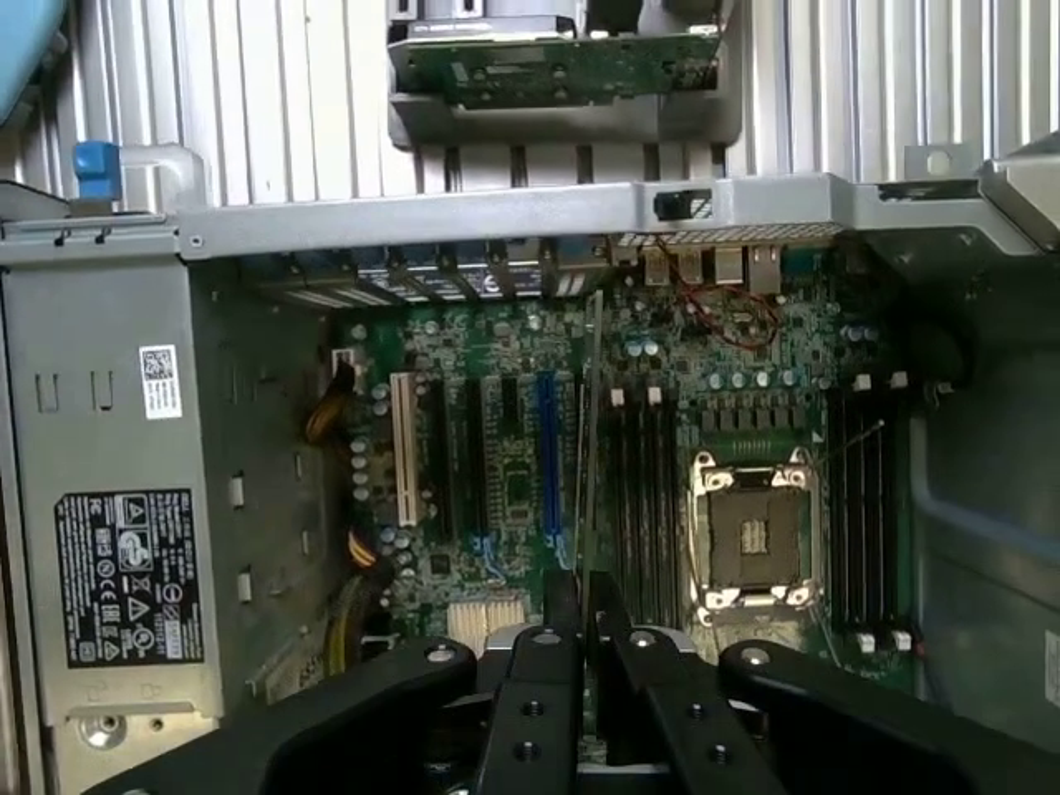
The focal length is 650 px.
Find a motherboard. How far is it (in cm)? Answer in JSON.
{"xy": [683, 431], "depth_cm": 37.4}
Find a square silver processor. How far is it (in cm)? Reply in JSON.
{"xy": [749, 509], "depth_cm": 37.4}
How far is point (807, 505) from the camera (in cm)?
37.5
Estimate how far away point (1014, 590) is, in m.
0.294
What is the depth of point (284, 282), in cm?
26.4
